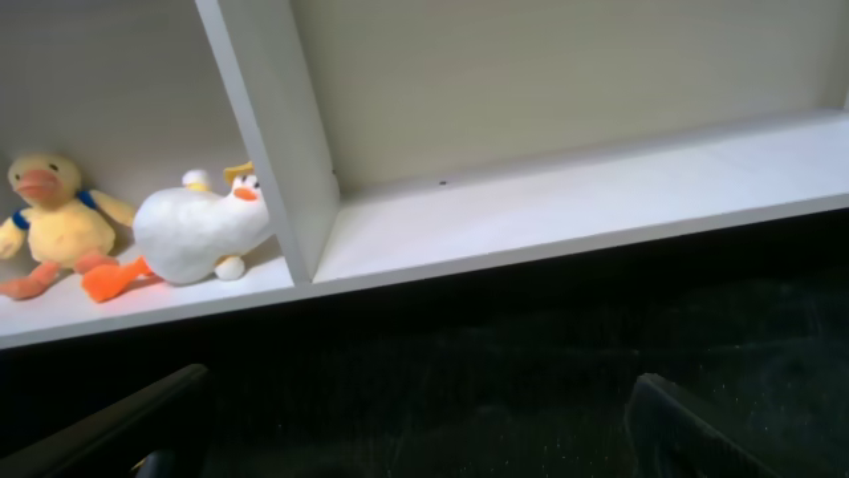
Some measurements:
1. How should I move, left or right, to get my gripper in line with the yellow duck near [55, 218]?
left
2. How far to go forward till I'm level with the divider near [272, 133]?
8.6 in
3. What's the approach-axis offset to the yellow duck near [55, 218] from the fingertips?
10.7 in
4. Tell me the horizontal and vertical moves to align the end effector with the divider near [272, 133].
4.2 in left, 0.0 in up
